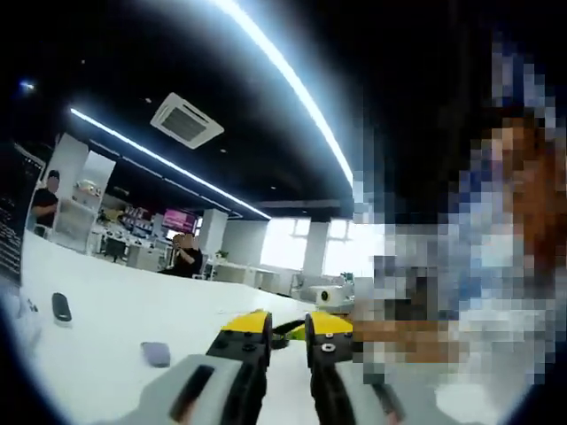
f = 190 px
Input: Need depth of the point at (347, 244) from the camera.
Output: 474 centimeters.
Input: how far the point at (330, 201) from the point at (344, 137)
Output: 202 centimeters.
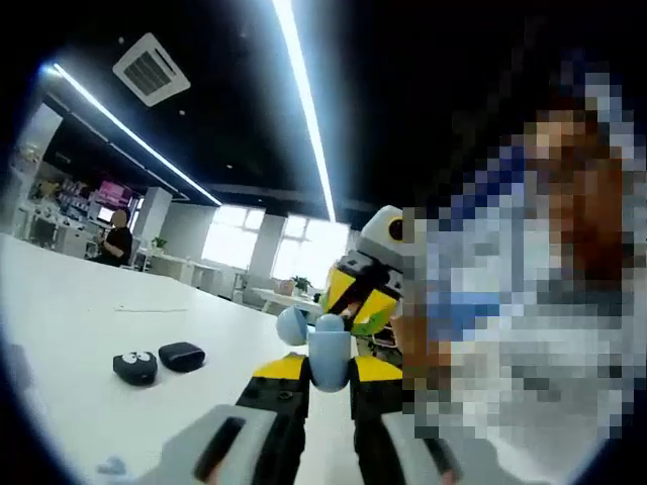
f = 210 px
Input: Need depth of the point at (348, 94) from the camera.
Output: 169 centimeters.
Input: how far the point at (239, 216) from the point at (214, 231)
Output: 75 centimeters.
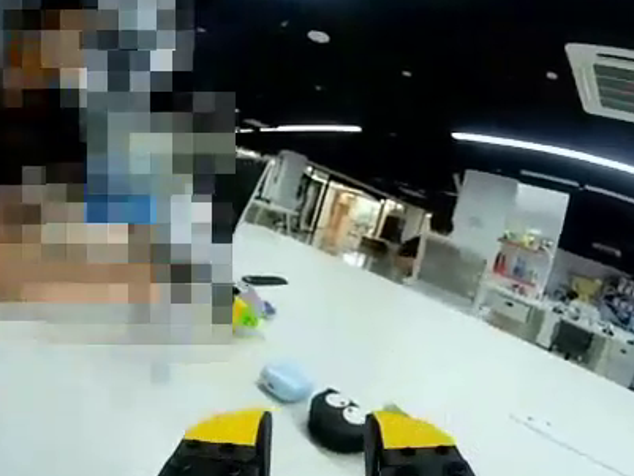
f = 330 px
Input: Need depth of the point at (323, 220) from the camera.
Output: 512 centimeters.
Input: how far the point at (514, 385) from the point at (324, 266)
Output: 76 centimeters.
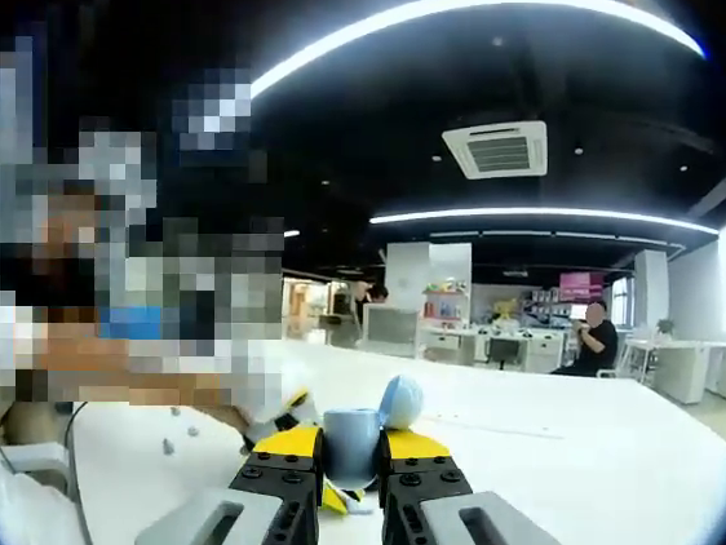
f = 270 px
Input: Need depth of the point at (428, 181) from the camera.
Output: 324 centimeters.
Input: how far the point at (536, 345) from the point at (291, 92)
Output: 354 centimeters.
